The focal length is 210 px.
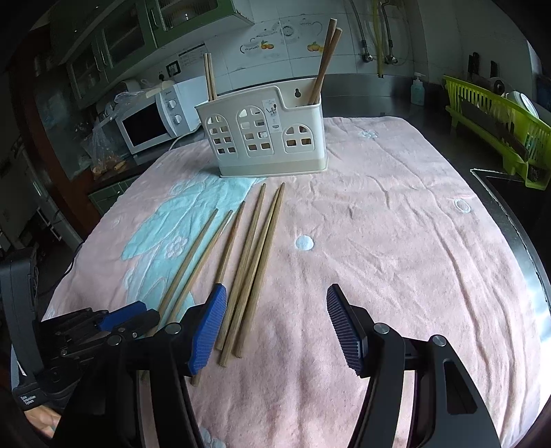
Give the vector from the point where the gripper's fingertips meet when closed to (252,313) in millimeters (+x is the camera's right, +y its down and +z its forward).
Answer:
(-21, 33, 50)

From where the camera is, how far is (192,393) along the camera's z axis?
0.438ft

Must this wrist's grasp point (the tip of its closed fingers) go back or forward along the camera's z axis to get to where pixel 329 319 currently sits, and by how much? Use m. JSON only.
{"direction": "forward", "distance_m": 0.033}

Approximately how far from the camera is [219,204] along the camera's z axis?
0.314 meters

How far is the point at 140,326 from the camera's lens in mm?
150

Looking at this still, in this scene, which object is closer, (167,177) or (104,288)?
(104,288)

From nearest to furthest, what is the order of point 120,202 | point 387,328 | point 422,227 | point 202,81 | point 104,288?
point 387,328
point 422,227
point 104,288
point 120,202
point 202,81

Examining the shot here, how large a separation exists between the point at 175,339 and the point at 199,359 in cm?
1.2

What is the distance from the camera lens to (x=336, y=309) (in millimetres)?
104

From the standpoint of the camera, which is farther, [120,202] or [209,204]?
[120,202]

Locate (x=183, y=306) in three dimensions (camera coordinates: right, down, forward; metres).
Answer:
(-0.097, 0.076, 0.201)

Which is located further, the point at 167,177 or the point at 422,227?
the point at 167,177

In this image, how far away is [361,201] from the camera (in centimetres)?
25.0

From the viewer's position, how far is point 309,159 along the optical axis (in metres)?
0.306

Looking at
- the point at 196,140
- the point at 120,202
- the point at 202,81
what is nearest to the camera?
the point at 120,202

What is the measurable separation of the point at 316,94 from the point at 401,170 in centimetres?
17.3

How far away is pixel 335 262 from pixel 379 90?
1.080 metres

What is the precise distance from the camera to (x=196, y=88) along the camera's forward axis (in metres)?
0.771

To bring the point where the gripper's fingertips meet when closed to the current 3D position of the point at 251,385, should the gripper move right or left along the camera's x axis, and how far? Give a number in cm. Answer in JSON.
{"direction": "left", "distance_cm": 1.9}

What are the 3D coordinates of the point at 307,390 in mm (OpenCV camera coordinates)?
(24, 114, 124)

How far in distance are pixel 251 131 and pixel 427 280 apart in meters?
0.297

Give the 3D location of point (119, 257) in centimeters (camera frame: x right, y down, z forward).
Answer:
(-25.8, 3.8, 28.2)

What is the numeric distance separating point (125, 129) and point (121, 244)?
2.935 ft

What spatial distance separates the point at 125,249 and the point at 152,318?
19.0cm

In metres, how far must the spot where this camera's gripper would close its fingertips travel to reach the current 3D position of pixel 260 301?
0.066

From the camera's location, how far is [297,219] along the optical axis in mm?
253

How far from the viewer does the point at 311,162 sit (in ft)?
1.015
